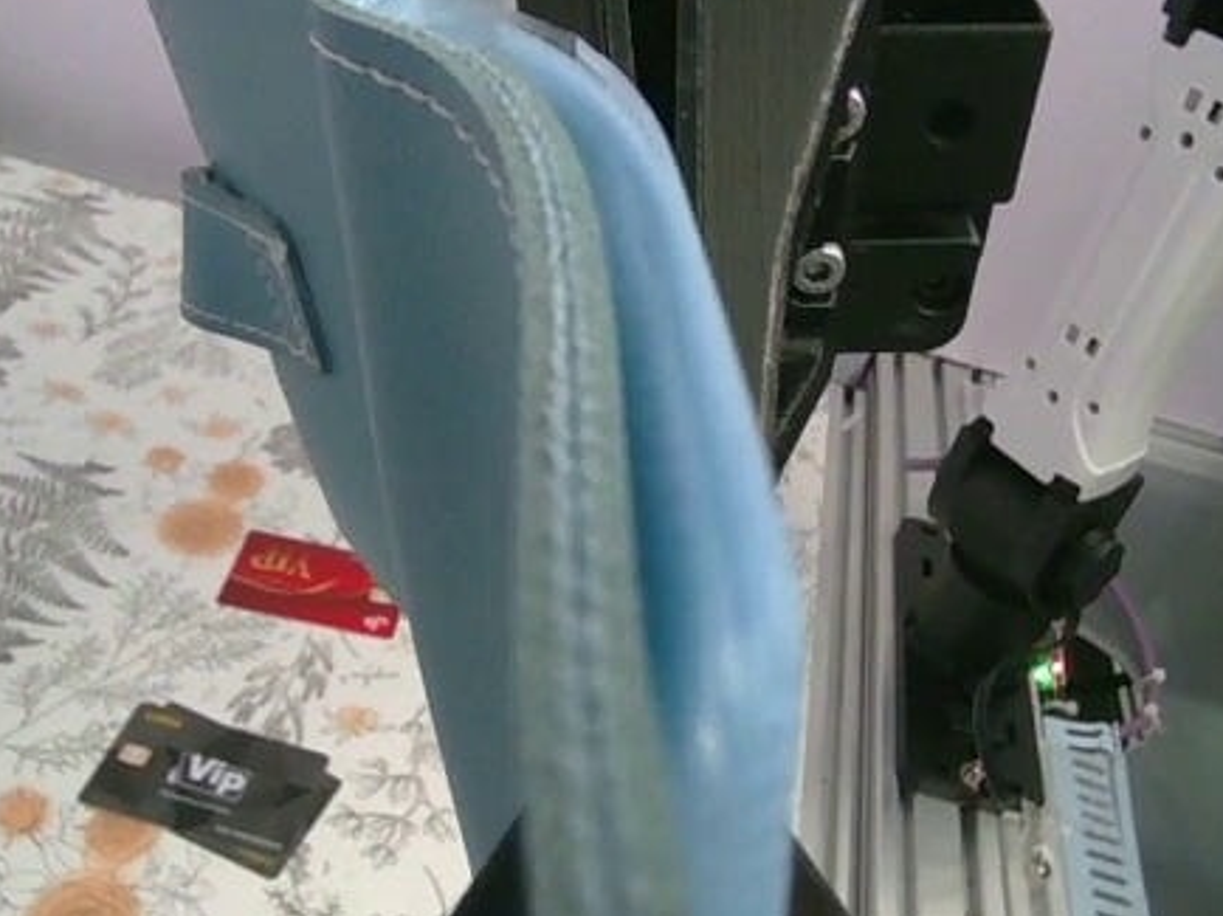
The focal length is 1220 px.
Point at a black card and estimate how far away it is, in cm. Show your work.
Location: (198, 776)
Opposite edges: (114, 743), (310, 822)
Apparent span = sqrt((310 - 114)^2 + (822 - 743)^2) = 211 px
Real span: about 8.9 cm
Distance from the camera = focal length * real span / apparent span = 1220 * 8.9 / 211 = 51.5 cm
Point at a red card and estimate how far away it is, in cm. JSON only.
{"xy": [297, 579], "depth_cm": 59.9}
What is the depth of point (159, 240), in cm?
80.8
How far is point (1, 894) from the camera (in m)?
0.44
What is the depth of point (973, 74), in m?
0.16
